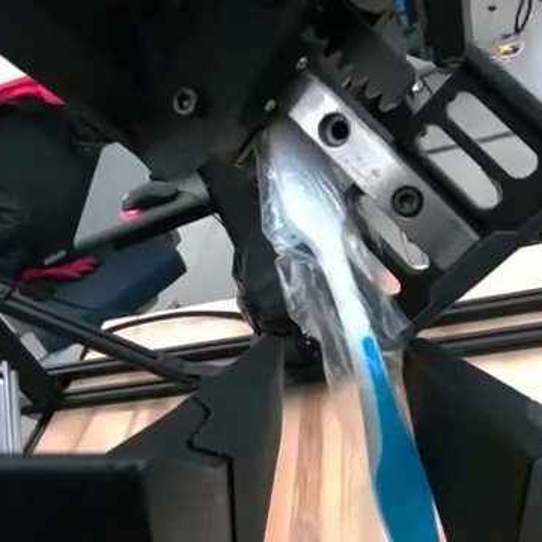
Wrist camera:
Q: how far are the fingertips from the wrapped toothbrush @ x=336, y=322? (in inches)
0.4 in

